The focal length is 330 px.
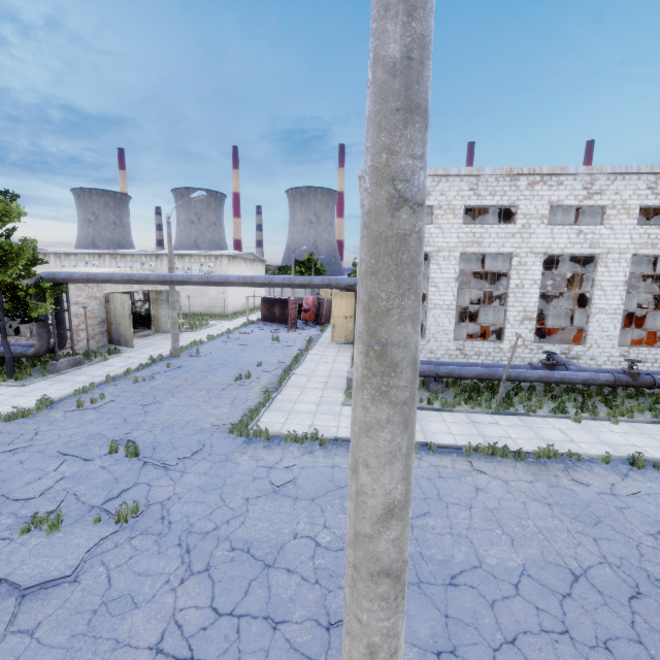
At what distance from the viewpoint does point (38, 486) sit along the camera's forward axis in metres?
8.29

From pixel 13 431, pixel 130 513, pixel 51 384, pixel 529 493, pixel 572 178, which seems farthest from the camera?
pixel 572 178

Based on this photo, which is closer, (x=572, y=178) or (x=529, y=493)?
(x=529, y=493)

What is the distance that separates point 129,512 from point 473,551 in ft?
23.8

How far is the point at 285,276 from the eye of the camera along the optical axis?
15.7m

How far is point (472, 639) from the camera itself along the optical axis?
16.3 ft

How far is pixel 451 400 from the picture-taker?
14828 millimetres

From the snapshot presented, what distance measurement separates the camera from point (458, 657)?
4.74 m

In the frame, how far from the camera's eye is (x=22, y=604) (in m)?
5.37

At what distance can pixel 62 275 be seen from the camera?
1672cm

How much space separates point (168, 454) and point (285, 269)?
7235 centimetres

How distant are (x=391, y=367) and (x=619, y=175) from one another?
911 inches

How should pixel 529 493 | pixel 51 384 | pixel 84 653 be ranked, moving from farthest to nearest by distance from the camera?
pixel 51 384, pixel 529 493, pixel 84 653

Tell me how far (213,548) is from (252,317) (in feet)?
126

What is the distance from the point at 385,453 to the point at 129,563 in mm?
7001

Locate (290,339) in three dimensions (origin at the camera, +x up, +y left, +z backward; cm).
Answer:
(-84, 342, -2841)

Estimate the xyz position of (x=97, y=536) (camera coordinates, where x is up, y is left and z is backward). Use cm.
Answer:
(-421, 473, -671)

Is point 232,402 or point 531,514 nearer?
point 531,514

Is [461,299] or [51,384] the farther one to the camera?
[461,299]

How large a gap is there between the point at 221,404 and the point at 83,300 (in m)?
15.5

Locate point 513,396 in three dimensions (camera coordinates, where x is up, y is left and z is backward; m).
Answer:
(-3.01, -8.29, -14.95)

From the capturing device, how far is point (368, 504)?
74.2 inches

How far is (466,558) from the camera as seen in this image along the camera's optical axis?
6434mm
